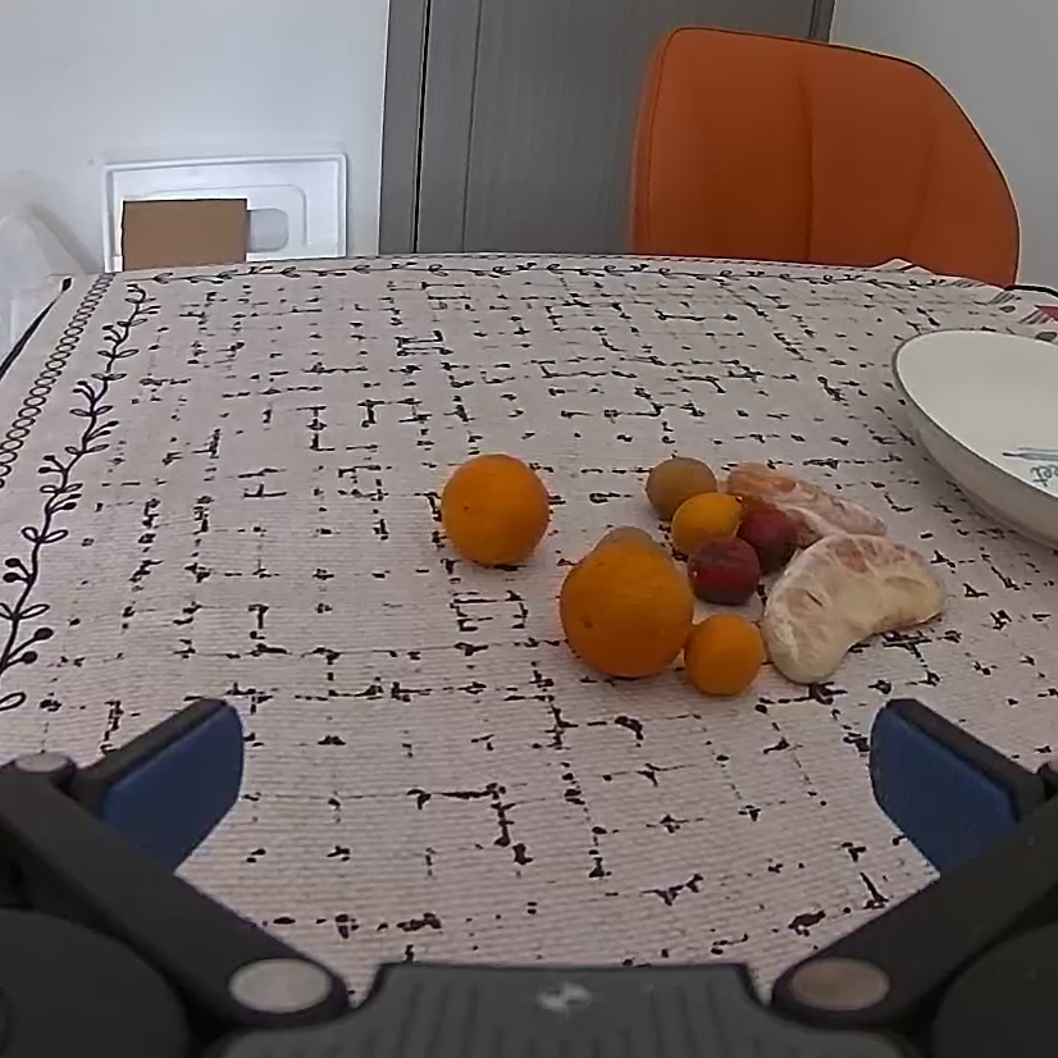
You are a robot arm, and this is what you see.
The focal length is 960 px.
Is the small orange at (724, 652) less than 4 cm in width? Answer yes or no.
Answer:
yes
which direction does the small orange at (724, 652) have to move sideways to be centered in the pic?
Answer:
left
